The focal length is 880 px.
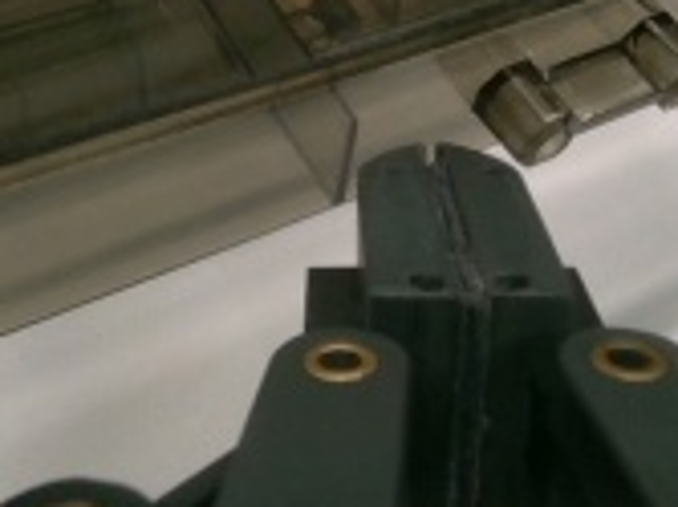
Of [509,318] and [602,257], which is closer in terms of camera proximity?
[509,318]

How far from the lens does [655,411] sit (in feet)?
0.22

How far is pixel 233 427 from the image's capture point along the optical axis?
0.17 meters

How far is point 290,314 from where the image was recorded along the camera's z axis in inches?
7.30

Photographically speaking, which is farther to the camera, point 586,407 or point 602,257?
point 602,257

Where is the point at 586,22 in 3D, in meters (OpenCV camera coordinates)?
(0.030, -0.028, 0.104)

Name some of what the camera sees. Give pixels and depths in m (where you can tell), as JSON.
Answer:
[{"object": "pulled-out drawer", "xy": [91, 188], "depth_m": 0.076}, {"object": "small round handle", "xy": [594, 87]}]

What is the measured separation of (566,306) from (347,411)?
2.5 cm

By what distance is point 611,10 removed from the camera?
0.359 feet

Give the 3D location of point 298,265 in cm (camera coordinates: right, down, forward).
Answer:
(-0.9, 0.2, 19.3)

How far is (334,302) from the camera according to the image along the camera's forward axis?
0.09 metres

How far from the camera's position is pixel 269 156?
8.6 centimetres

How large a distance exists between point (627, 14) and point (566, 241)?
9.6 centimetres

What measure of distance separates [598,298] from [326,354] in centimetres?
13.2

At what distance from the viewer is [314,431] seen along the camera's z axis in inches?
2.57

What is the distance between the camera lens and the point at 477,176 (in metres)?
0.10

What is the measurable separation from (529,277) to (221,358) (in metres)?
0.11
